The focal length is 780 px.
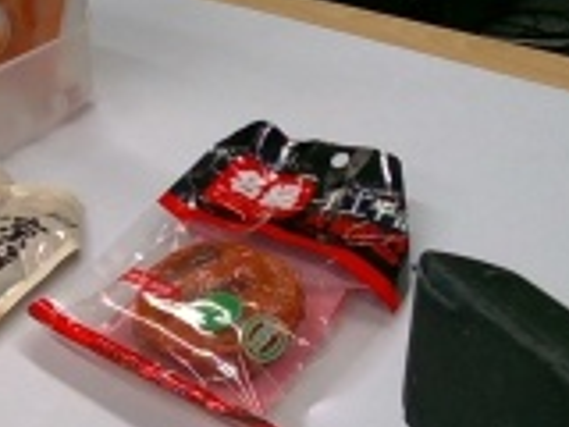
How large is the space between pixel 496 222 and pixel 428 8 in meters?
1.536

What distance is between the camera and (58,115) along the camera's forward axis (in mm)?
428

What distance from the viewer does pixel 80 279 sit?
323 mm

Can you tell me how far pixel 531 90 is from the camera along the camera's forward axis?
1.455 feet

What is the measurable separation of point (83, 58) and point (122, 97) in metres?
0.039

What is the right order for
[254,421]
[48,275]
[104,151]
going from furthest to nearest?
[104,151] → [48,275] → [254,421]

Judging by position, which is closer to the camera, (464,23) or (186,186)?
(186,186)

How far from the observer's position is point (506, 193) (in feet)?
1.207

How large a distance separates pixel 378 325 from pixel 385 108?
0.166 meters

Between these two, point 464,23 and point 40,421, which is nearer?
point 40,421

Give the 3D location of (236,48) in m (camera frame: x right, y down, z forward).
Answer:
(-0.033, -0.106, 0.506)

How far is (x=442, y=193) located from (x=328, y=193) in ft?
0.190

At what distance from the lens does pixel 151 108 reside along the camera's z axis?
44.7cm

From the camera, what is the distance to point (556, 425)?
7.6 cm

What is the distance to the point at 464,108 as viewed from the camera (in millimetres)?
431

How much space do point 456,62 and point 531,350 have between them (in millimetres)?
411

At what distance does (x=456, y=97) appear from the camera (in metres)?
0.441

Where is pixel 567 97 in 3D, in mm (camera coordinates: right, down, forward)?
(140, -58, 436)

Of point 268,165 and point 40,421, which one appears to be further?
point 268,165

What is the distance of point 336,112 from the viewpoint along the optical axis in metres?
0.433

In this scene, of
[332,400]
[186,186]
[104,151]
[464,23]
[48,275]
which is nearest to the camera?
[332,400]

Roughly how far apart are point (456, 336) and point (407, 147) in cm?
31.5

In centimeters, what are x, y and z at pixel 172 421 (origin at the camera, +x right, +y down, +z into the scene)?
(-3.9, 7.2, 26.4)
